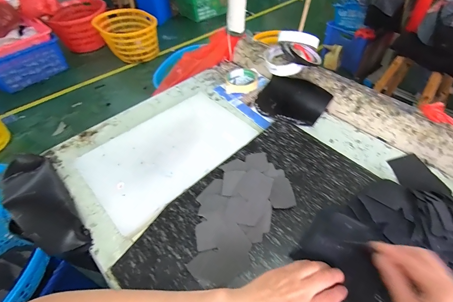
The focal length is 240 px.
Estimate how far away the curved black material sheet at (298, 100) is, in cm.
58.6
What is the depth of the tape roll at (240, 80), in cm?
65.7
